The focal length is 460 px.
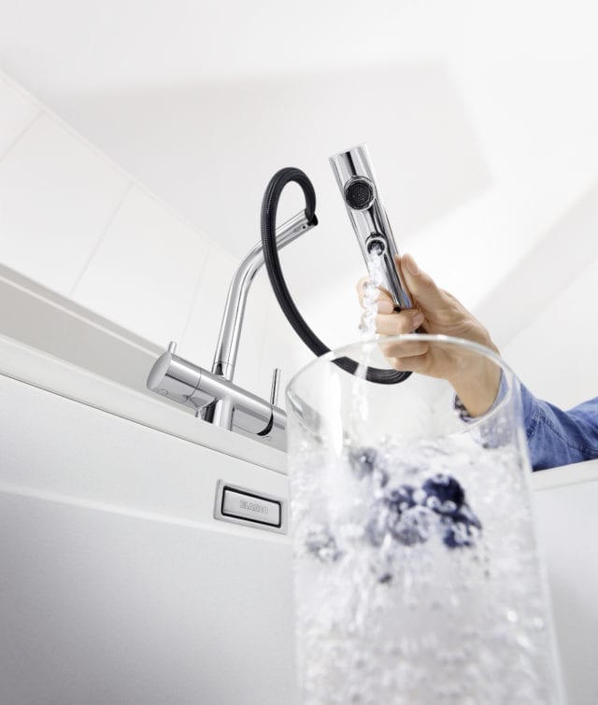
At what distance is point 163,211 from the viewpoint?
1115mm

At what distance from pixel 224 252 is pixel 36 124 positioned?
19.5 inches

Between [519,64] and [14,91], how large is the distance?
38.8 inches

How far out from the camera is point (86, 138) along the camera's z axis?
1.00 m

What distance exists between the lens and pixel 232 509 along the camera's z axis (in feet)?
1.08

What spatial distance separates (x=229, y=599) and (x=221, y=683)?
0.04m

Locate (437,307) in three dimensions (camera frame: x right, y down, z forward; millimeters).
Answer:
(163, -53, 534)

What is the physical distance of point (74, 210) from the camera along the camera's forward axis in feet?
3.04

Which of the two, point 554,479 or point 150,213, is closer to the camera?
point 554,479

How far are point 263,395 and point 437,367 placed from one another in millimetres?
931

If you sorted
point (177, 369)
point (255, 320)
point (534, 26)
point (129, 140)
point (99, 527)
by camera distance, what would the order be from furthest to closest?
point (255, 320), point (129, 140), point (534, 26), point (177, 369), point (99, 527)

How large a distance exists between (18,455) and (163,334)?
768mm

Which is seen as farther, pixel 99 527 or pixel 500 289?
pixel 500 289

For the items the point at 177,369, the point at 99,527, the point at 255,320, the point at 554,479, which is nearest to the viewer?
the point at 99,527

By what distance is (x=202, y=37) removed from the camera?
2.71 ft

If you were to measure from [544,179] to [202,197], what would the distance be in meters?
0.81

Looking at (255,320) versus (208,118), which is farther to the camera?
(255,320)

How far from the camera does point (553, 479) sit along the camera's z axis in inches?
14.5

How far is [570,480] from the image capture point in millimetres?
360

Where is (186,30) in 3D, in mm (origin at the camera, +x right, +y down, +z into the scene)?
(-202, -578, 816)

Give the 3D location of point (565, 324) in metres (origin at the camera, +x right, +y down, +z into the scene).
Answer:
(0.77, -0.08, 1.32)

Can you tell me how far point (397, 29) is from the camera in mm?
829

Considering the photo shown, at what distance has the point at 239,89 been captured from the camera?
2.98ft
